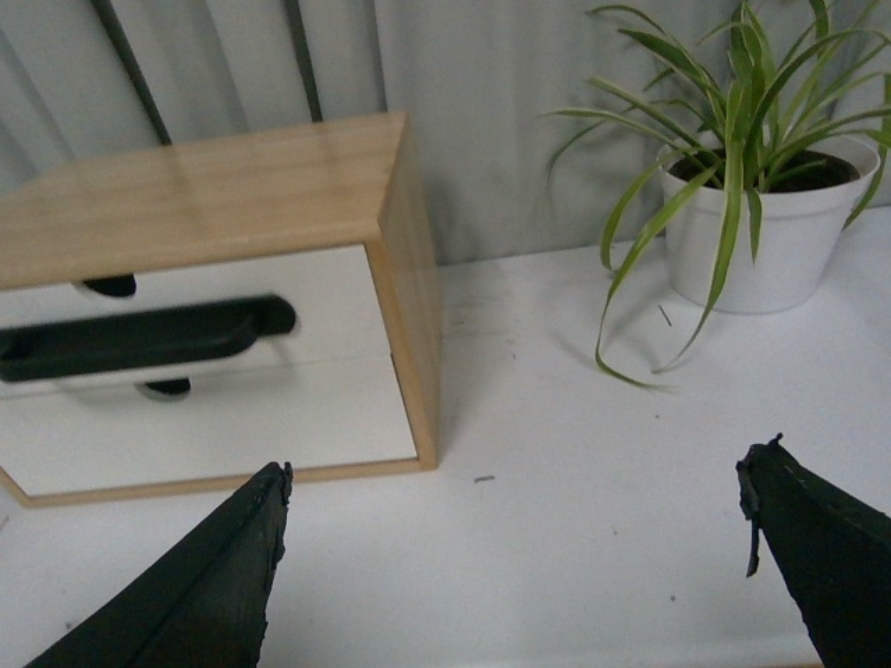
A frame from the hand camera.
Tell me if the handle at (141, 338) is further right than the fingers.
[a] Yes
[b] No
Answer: [b]
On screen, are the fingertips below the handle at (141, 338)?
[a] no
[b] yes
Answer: [b]
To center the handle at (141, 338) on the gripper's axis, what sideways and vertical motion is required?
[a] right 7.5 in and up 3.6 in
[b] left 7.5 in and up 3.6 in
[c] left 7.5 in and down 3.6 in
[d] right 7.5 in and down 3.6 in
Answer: [c]
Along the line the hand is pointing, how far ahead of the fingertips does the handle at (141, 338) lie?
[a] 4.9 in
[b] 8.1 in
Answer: [b]
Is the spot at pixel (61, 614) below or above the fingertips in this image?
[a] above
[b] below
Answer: [b]
